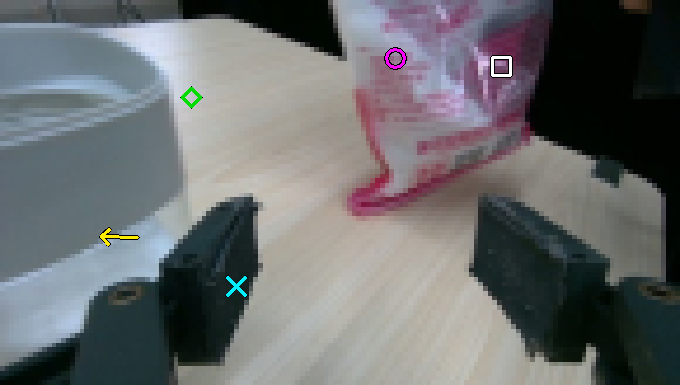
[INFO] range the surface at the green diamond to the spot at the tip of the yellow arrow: 10.5 inches
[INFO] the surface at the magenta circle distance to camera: 7.7 inches
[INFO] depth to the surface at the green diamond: 13.0 inches
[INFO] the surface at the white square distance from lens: 8.6 inches
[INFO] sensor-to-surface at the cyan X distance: 3.2 inches
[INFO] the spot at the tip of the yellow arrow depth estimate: 3.7 inches
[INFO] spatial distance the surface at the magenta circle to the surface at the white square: 2.9 inches
